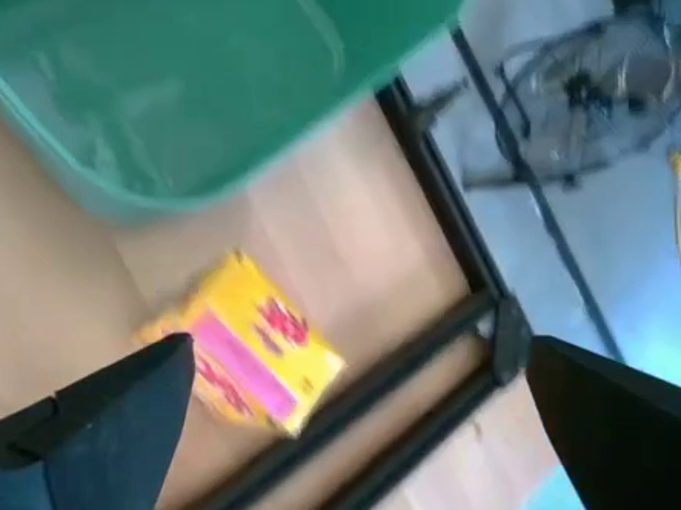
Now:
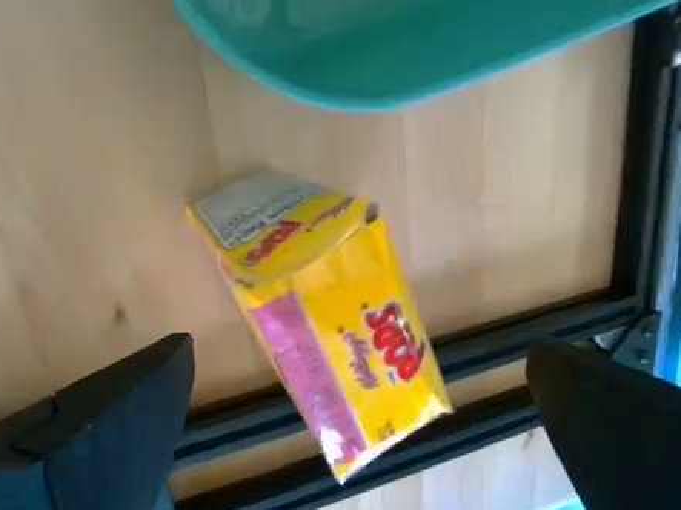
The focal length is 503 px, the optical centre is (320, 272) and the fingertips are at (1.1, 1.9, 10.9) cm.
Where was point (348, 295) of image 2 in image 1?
[242, 300]
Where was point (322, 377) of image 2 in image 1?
[246, 358]
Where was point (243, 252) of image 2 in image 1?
[173, 308]
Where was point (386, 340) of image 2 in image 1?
[276, 320]
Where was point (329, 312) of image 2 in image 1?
[234, 314]
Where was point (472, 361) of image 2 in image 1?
[394, 377]
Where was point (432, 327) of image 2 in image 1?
[352, 365]
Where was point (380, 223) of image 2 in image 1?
[247, 260]
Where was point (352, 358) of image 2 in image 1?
[260, 339]
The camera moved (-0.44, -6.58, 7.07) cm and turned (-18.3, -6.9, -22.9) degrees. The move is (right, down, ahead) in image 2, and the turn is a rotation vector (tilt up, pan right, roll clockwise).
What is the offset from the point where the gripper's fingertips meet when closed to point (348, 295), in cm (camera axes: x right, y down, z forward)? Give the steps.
Same point in image 1: (242, 300)
Lens distortion: small
Corrected for the turn = (242, 300) rotated by (18.3, 6.9, 22.9) degrees = (328, 119)
Shift in y = 119 − 295 = -176 px
Pixels from centre = 119 − 272 = -153 px
Depth = (focal length × move down − pixels from centre × move ahead) / shift = (503 × (-6.58) − (-153) × 7.07) / (-176) = (-3309.74 − (-1081.71)) / (-176) = -2228.03 / (-176) = 12.7 cm
Right of the camera = (x − centre x) × depth / focal length = (348 − 320) × 12.7 / 503 = 0.7 cm
Down from the camera = (y − centre y) × depth / focal length = (295 − 272) × 12.7 / 503 = 0.6 cm
Offset = (right, down, depth) − fingertips = (0.7, 0.6, 12.7) − (1.1, 1.9, 10.9) = (-0.4, -1.3, 1.8) cm
Is that point where the fingertips would close? no
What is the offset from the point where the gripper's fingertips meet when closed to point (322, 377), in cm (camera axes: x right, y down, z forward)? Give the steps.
Same point in image 1: (246, 358)
Lens distortion: small
Corrected for the turn = (246, 358) rotated by (18.3, 6.9, 22.9) degrees = (310, 177)
Shift in y = 177 − 377 = -200 px
Pixels from centre = 177 − 272 = -95 px
Depth = (focal length × move down − pixels from centre × move ahead) / shift = (503 × (-6.58) − (-95) × 7.07) / (-200) = (-3309.74 − (-671.65)) / (-200) = -2638.09 / (-200) = 13.2 cm
Right of the camera = (x − centre x) × depth / focal length = (322 − 320) × 13.2 / 503 = 0.1 cm
Down from the camera = (y − centre y) × depth / focal length = (377 − 272) × 13.2 / 503 = 2.8 cm
Offset = (right, down, depth) − fingertips = (0.1, 2.8, 13.2) − (1.1, 1.9, 10.9) = (-1.0, 0.9, 2.3) cm
Is that point where the fingertips would close? no
